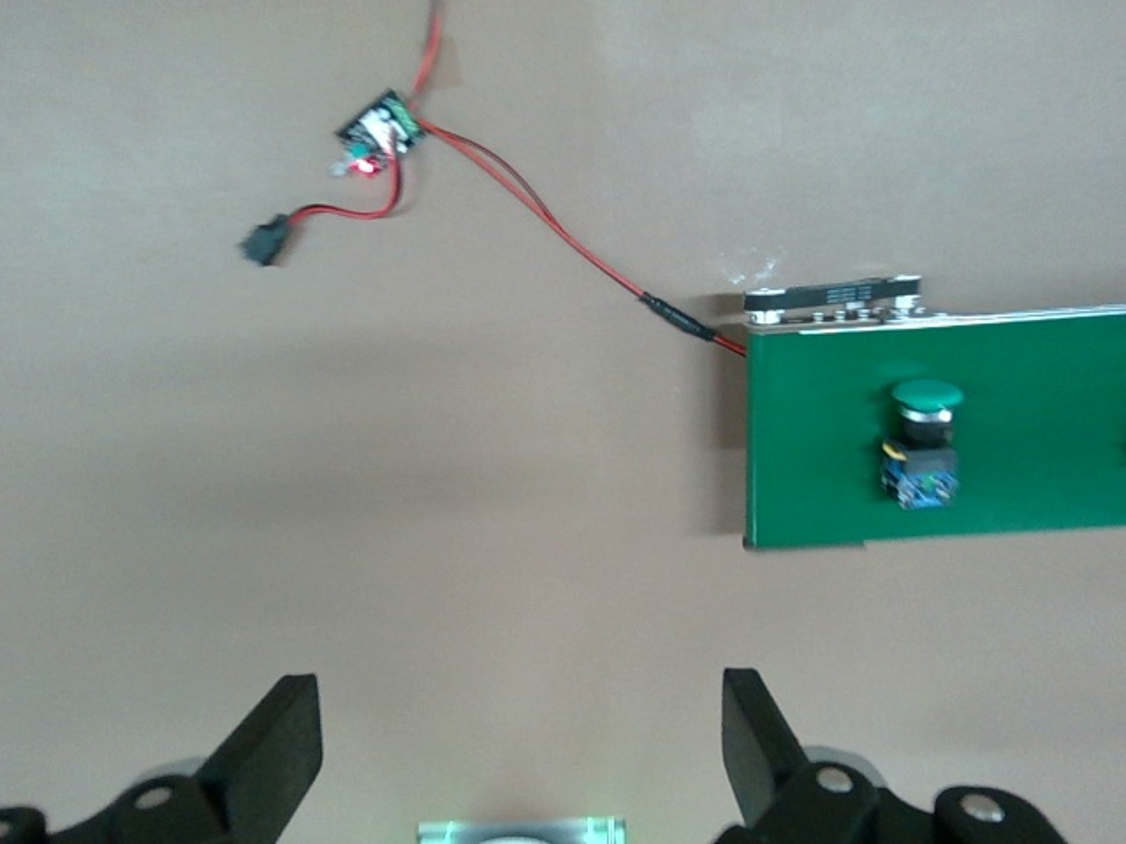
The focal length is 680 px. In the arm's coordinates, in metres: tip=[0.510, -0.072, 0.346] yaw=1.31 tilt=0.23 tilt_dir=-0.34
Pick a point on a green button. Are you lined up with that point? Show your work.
Green button: at (928, 396)
Spot straight below the gripper: (561, 365)
Gap right in the image ~ 0.234 m
Gap up in the image ~ -0.008 m
Image right, in the arm's axes = (cos(yaw), sin(yaw)) = (cos(1.31), sin(1.31)) = (0.258, 0.966)
Image up, in the arm's axes = (-sin(yaw), cos(yaw)) = (-0.966, 0.258)
Move = gap right * image right + gap up * image up = 0.234 * (0.258, 0.966) + (-0.008) * (-0.966, 0.258) = (0.068, 0.224) m
Goal = tip + move = (0.510, -0.072) + (0.068, 0.224) = (0.578, 0.152) m
Length of the move = sqrt(0.068**2 + 0.224**2) = 0.234 m
Lined up (within 0.02 m)? 0.234 >= 0.02, so no
